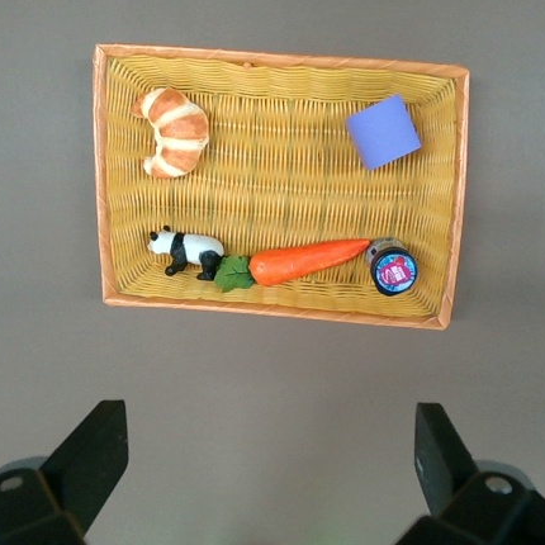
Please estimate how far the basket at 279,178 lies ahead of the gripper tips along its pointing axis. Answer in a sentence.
The basket at 279,178 lies ahead of the gripper tips, along the gripper axis, by 43.5 cm.

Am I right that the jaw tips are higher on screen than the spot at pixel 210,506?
Yes.

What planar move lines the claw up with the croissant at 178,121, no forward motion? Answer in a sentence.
To face the croissant at 178,121 head-on, the hand should translate 12.5 cm left and 16.5 cm up.

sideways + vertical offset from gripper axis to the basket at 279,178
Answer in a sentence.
The sideways and vertical offset from the gripper's axis to the basket at 279,178 is 1.7 cm left and 10.6 cm up.

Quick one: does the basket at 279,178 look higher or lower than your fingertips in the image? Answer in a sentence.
The basket at 279,178 is higher in the image.

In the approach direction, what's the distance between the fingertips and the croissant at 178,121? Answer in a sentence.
Along where the gripper points, the separation between its tips and the croissant at 178,121 is 38.5 cm.

